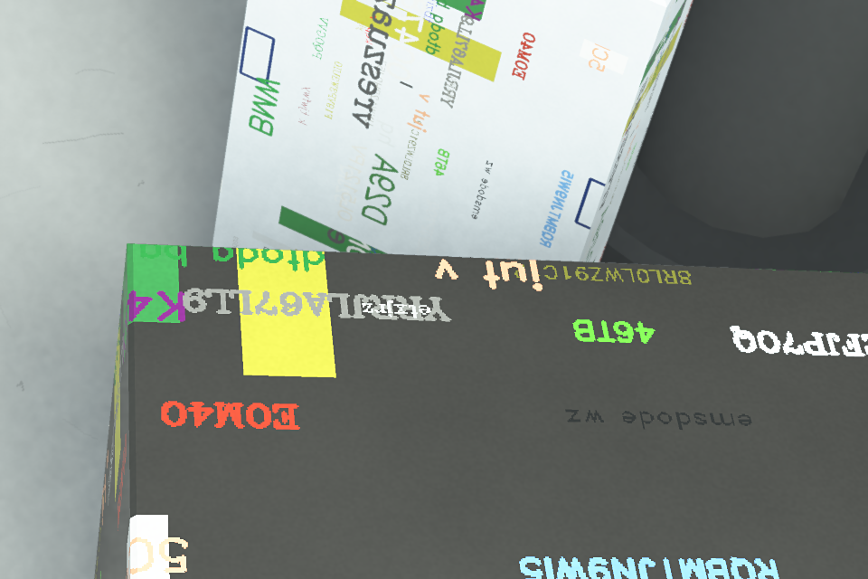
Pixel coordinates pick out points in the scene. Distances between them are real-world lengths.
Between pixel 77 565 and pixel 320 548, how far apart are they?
0.243 m

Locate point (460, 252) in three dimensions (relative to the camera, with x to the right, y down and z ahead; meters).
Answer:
(0.006, -0.008, 0.468)

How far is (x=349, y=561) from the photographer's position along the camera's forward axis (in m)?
0.262

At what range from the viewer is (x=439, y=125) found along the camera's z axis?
444 millimetres

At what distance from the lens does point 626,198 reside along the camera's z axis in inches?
22.09

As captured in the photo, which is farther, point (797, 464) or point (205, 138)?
point (205, 138)

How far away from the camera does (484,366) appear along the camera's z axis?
288mm

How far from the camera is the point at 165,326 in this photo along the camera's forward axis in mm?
283

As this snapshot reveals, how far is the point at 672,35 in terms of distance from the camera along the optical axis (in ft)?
1.422

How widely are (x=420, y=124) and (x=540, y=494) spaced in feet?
0.603

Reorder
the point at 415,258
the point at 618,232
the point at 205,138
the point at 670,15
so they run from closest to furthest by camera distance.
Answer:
the point at 415,258 < the point at 670,15 < the point at 618,232 < the point at 205,138

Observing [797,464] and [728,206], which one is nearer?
[797,464]

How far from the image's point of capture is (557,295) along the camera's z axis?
300mm

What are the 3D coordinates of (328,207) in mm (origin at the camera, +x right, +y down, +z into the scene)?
(-25, -19, 476)

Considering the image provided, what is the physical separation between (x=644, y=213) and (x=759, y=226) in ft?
0.104

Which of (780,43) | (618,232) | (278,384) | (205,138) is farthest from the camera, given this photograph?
(205,138)

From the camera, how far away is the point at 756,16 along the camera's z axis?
51.0 centimetres

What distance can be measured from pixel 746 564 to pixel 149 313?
8.9cm

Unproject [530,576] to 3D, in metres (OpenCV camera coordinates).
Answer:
(0.013, 0.038, 0.266)

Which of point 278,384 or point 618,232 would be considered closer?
point 278,384

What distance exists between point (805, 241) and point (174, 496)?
0.331 meters

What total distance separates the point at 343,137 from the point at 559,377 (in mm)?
180

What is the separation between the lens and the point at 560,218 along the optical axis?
448mm
